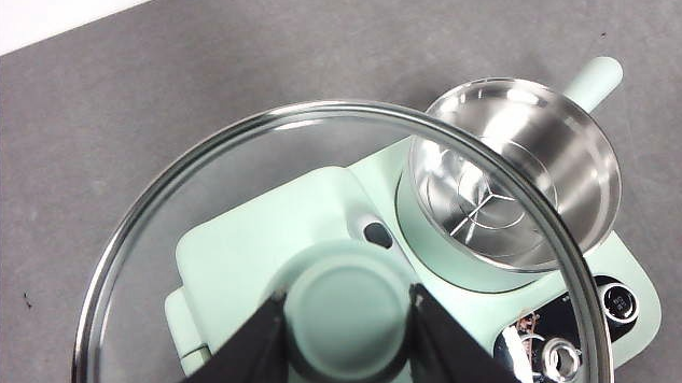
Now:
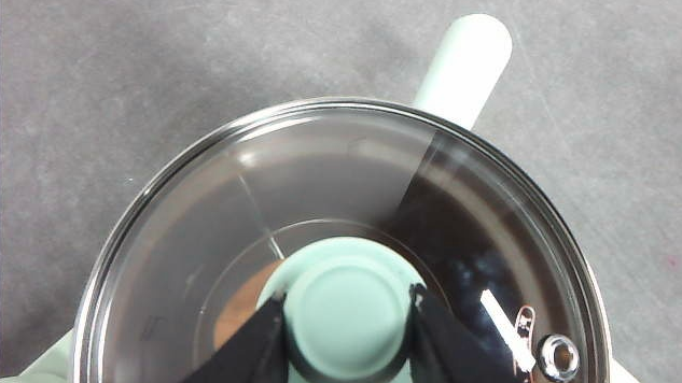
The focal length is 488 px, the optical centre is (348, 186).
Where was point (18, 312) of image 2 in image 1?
[302, 155]
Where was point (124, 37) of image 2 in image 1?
[380, 25]
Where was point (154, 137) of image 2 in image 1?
[388, 85]
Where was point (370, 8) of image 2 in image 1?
[530, 44]
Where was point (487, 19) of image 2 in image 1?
[612, 61]
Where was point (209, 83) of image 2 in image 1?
[424, 63]
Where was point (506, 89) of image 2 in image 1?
[606, 114]
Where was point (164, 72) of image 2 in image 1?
[400, 50]
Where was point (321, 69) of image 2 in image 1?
[493, 72]
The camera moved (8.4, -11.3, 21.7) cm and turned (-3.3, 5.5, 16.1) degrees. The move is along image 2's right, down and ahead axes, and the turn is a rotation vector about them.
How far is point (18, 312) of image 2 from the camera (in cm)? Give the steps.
In image 1: (302, 155)
Lens distortion: small
Without the rotation = (302, 155) rotated by (3.3, -5.5, -16.1) degrees = (243, 147)
Disparity in x = 243 - 18 = 225 px
Pixels from centre = 243 - 348 = -105 px
Depth = (focal length * move right - pixels from centre * move ahead) / disparity = (488 * 8.4 - (-105) * 21.7) / 225 = (4099.2 - (-2278.5)) / 225 = 6377.7 / 225 = 28.3 cm
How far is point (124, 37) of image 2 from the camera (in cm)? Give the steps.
In image 1: (380, 25)
Lens distortion: small
Without the rotation = (380, 25) rotated by (3.3, -5.5, -16.1) degrees = (283, -3)
Disparity in x = 283 - 124 = 159 px
Pixels from centre = 283 - 348 = -65 px
Depth = (focal length * move right - pixels from centre * move ahead) / disparity = (488 * 8.4 - (-65) * 21.7) / 159 = (4099.2 - (-1410.5)) / 159 = 5509.7 / 159 = 34.7 cm
